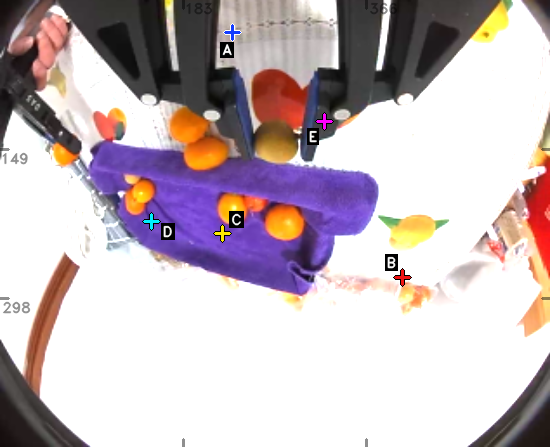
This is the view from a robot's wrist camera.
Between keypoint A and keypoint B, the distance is 14.3 in.
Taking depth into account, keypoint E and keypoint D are 13.7 in apart.
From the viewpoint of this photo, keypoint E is 3.1 in away.
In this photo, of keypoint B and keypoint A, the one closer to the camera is keypoint A.
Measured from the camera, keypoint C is 11.6 in away.
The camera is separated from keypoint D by 12.8 in.
